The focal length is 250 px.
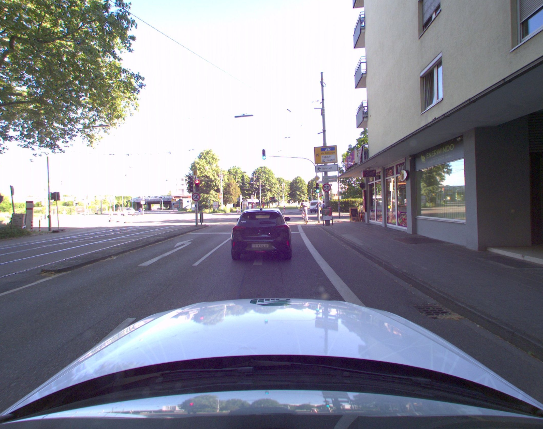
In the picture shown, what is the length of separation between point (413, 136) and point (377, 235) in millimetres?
4285

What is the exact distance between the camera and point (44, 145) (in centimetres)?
2004

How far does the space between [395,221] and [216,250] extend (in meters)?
8.69

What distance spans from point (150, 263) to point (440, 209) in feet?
33.0

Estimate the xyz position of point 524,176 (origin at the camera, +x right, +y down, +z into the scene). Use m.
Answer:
(6.43, -0.96, 6.40)

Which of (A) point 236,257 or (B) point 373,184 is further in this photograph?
(B) point 373,184

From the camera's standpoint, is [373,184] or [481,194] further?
[373,184]

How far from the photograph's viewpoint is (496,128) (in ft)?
21.0

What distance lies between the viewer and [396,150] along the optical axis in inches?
360

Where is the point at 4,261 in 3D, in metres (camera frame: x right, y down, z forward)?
(-7.82, 1.36, 7.11)

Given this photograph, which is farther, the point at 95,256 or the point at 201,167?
the point at 201,167

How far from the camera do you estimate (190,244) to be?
9801 mm

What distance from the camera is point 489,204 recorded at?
21.3ft

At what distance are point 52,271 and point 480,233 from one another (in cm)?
1048

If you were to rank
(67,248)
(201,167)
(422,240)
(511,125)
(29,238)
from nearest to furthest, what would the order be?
(511,125)
(422,240)
(67,248)
(29,238)
(201,167)

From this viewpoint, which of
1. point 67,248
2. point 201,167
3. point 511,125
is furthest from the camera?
point 201,167

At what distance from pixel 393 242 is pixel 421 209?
2.85 m

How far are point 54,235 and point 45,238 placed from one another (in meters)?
1.40

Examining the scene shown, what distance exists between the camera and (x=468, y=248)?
22.5 ft

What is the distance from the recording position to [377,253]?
6.89 m

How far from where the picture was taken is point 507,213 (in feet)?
21.2

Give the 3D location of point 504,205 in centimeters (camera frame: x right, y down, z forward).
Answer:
(597, -23, 646)

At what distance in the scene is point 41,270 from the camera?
5.83m
